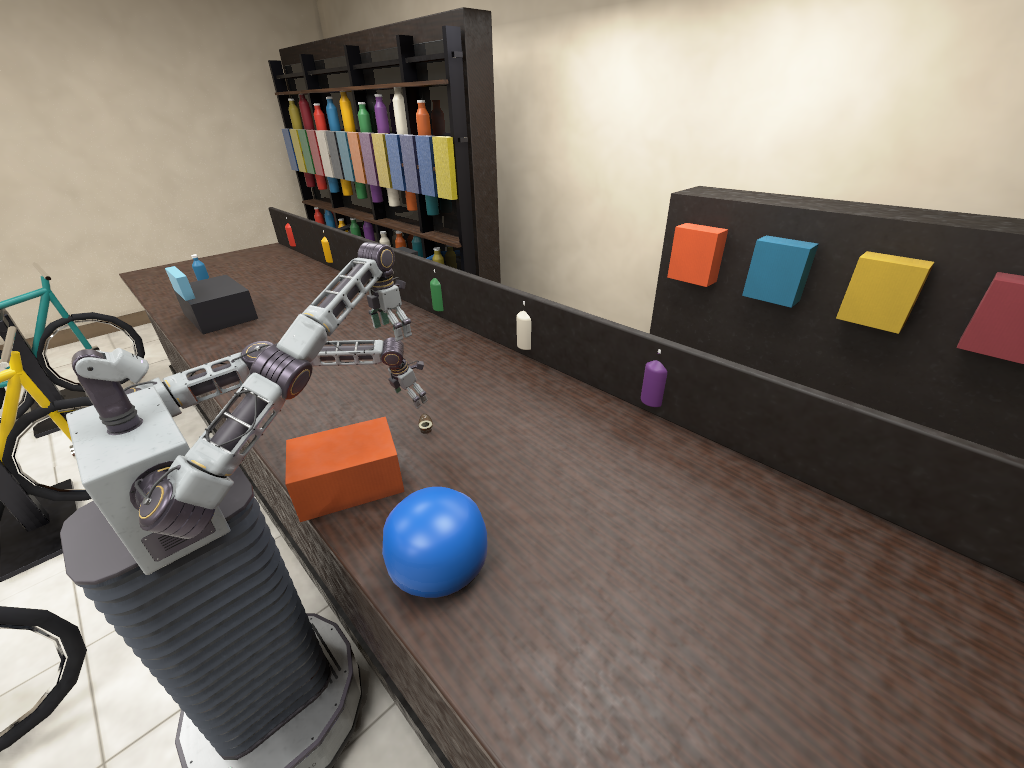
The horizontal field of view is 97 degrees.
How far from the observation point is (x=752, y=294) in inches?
95.91

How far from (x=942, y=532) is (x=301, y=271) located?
3811 millimetres

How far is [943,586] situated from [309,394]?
7.274 feet

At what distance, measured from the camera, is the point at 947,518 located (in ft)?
4.020

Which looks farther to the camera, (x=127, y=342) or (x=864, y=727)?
(x=127, y=342)

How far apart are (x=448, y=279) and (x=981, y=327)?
2.367 m

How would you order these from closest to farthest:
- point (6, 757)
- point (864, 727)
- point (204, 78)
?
point (864, 727) → point (6, 757) → point (204, 78)

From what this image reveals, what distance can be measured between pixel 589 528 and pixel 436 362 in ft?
3.903

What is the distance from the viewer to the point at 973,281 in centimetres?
190.0

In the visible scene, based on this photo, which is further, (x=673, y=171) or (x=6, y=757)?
(x=673, y=171)

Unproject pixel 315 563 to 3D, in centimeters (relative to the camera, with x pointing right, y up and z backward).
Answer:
(-90.0, -82.2, -207.6)

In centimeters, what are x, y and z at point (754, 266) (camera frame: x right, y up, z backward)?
(127.0, 61.5, -237.5)

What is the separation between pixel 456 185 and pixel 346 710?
3224 millimetres

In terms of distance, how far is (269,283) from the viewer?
3.268 m

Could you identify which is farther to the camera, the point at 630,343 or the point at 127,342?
the point at 127,342

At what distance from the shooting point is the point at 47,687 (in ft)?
6.337

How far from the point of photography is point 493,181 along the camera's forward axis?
359.0 cm

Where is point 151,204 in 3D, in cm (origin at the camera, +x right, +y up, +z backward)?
(-386.6, 192.5, -486.2)

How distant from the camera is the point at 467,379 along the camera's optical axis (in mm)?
2079

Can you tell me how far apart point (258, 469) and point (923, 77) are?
367.8 cm

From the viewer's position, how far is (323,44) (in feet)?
13.734

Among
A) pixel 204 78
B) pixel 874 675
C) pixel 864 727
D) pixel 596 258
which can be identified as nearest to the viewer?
pixel 864 727

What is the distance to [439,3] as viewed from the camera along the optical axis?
395.9 cm
